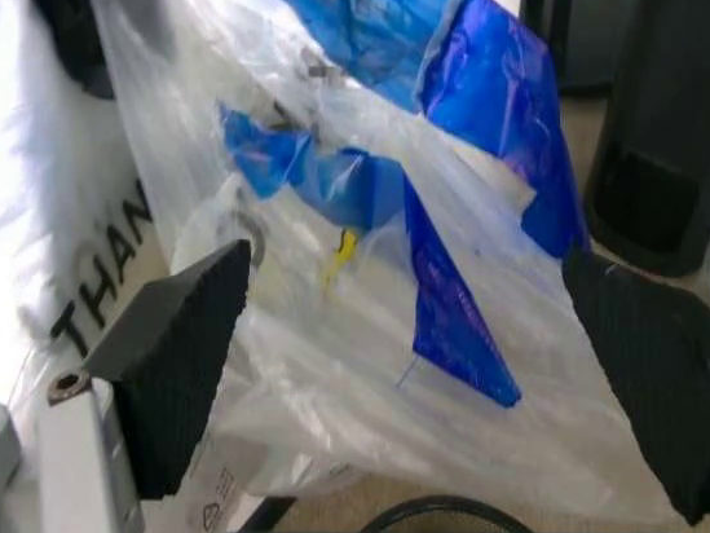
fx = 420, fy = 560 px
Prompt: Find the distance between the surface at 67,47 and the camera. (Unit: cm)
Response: 22.4

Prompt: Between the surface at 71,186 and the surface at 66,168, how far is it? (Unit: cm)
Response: 0.8

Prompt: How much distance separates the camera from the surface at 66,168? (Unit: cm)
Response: 23.3

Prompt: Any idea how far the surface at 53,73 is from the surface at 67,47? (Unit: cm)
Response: 1.3

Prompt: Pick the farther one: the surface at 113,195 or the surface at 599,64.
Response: surface at 599,64

